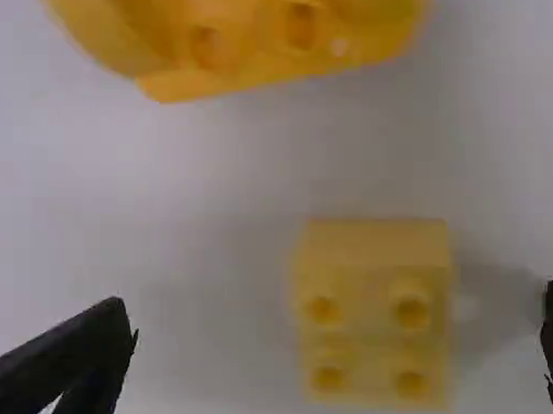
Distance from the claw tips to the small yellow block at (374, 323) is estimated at 14 millimetres.
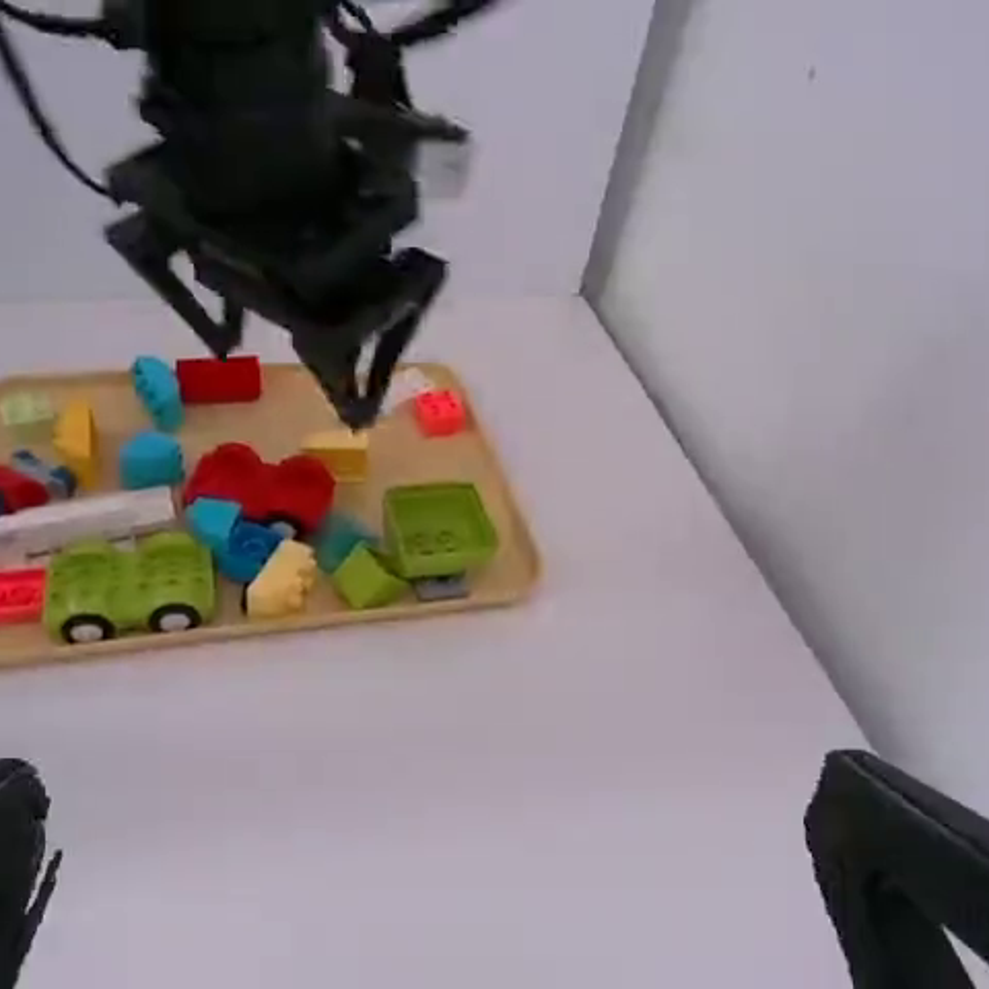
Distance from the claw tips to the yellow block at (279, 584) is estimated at 402 millimetres.
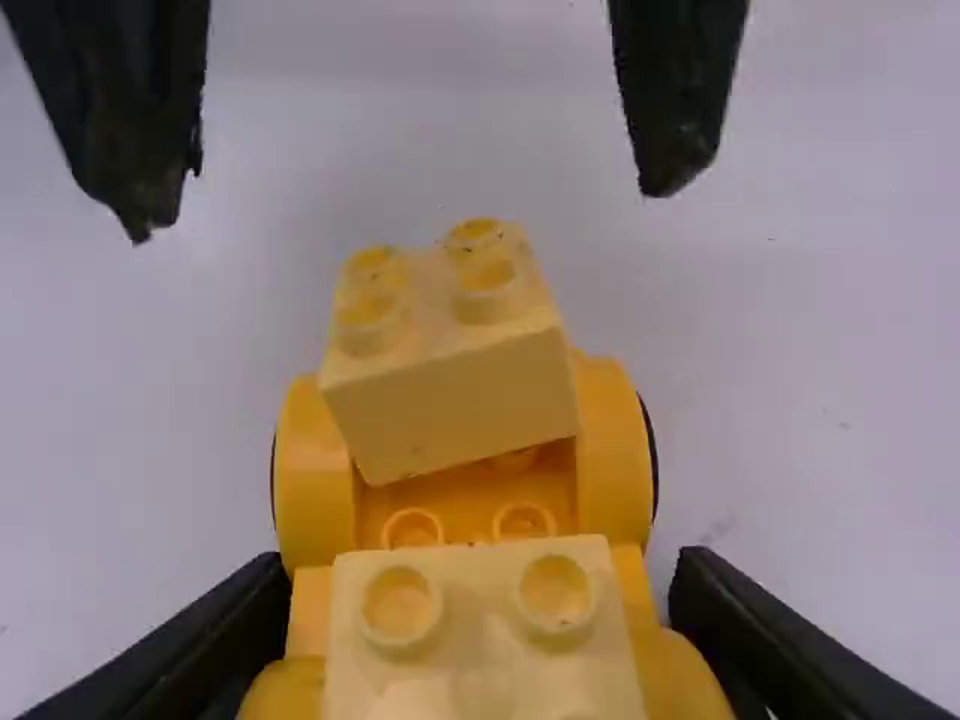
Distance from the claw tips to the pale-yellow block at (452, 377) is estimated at 39 millimetres.
